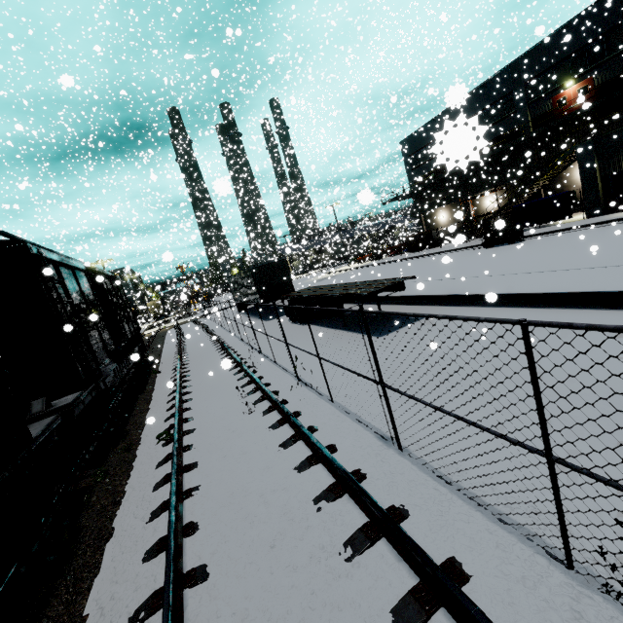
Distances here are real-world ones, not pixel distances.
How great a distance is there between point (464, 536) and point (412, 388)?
3647 millimetres

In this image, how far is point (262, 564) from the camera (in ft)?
10.4

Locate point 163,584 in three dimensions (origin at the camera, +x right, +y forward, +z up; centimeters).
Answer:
(-156, 327, -286)

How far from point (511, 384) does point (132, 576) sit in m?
6.29

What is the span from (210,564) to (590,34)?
39.3 metres

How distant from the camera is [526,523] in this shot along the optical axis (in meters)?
2.85

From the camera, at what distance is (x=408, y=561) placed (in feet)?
8.96

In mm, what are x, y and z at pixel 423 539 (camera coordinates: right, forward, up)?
(1048, 2902, -2127)

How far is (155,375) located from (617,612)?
15.1 m

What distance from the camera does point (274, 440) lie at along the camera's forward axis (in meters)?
5.43

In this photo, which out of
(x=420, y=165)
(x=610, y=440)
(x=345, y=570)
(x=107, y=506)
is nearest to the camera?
(x=345, y=570)

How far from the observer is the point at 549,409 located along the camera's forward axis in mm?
4496

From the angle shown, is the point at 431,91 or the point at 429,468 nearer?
the point at 429,468

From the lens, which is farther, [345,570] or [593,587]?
[345,570]

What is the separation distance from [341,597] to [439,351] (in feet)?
21.1

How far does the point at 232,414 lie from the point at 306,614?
4.83m

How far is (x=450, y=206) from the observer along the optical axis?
40.5m

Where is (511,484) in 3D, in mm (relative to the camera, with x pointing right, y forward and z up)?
(2146, 3342, -1854)

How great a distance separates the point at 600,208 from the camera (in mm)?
20750

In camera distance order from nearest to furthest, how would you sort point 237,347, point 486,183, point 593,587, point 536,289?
point 593,587, point 536,289, point 237,347, point 486,183

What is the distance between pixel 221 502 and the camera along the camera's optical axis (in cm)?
426

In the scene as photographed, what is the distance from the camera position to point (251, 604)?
2.83 metres

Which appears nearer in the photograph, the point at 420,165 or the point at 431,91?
the point at 431,91
